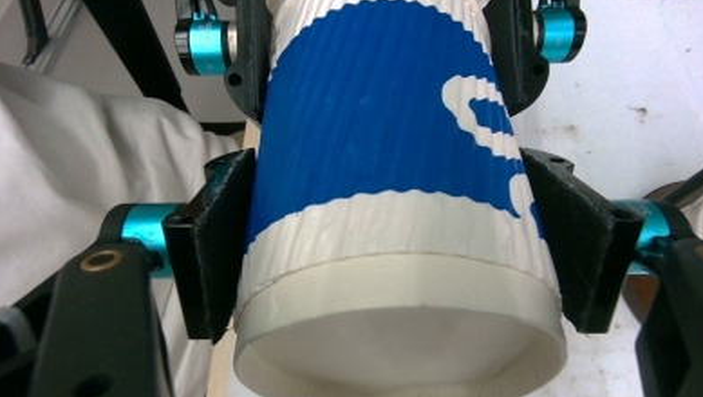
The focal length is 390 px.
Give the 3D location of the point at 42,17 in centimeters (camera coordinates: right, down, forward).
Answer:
(-98.0, -57.7, 123.5)

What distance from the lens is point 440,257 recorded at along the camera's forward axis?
0.061m

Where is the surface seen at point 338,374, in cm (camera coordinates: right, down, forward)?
(-0.3, 3.6, 8.1)

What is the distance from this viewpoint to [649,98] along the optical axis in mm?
262

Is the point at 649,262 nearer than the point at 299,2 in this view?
Yes

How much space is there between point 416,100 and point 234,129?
458 millimetres

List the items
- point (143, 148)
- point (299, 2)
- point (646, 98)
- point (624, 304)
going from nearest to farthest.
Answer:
1. point (299, 2)
2. point (624, 304)
3. point (646, 98)
4. point (143, 148)

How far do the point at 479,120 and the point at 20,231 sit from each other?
25.9 centimetres

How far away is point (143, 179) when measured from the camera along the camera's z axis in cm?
30.5

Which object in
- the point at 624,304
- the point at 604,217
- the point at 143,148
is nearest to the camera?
the point at 604,217

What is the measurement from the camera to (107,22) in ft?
1.306

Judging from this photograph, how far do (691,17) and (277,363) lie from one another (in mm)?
383

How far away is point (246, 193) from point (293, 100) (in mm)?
28

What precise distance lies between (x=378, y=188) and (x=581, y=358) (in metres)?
0.191

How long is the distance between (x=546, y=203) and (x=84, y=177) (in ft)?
0.984

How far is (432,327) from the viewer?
6.3 cm

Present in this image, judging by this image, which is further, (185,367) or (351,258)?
(185,367)

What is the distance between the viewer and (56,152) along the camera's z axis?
27.9 cm

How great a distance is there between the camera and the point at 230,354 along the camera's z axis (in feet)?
0.692

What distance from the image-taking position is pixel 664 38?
0.284 metres

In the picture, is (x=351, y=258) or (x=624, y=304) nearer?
(x=351, y=258)

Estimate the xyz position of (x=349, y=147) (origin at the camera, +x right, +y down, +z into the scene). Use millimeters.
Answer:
(0, -9, 71)

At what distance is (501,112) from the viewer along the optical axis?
87 millimetres
